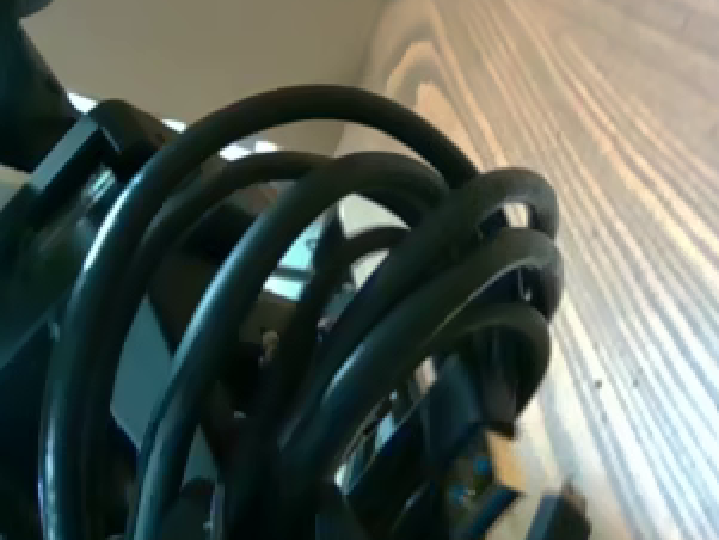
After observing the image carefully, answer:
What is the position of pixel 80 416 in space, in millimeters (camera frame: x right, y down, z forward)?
(-40, 21, 107)

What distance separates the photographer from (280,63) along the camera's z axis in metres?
0.815

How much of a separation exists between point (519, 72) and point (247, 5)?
1.336ft

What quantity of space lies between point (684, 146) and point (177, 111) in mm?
629

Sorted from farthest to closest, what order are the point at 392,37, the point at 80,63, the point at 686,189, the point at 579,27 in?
the point at 80,63 > the point at 392,37 > the point at 579,27 > the point at 686,189

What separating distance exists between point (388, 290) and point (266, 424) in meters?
0.023

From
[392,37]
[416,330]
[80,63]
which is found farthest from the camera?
[80,63]

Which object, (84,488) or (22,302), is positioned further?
(22,302)

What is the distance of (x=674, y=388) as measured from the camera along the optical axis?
29.5 cm

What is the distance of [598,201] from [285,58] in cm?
52.3

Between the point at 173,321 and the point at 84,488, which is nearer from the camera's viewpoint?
the point at 84,488

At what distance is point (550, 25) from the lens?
0.436m

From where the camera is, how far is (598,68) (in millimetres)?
380

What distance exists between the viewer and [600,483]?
1.065ft

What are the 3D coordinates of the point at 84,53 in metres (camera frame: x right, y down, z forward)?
(-0.291, -0.229, 0.785)

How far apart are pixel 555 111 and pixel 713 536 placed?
0.223 m

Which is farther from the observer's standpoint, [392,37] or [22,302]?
[392,37]

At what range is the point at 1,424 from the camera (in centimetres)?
13.5

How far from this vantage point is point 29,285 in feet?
0.430

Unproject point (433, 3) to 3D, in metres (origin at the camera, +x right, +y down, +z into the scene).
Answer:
(0.059, -0.218, 0.634)

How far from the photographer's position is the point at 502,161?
46.2cm

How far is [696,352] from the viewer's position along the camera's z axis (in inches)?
11.37

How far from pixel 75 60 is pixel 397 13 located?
1.128 ft
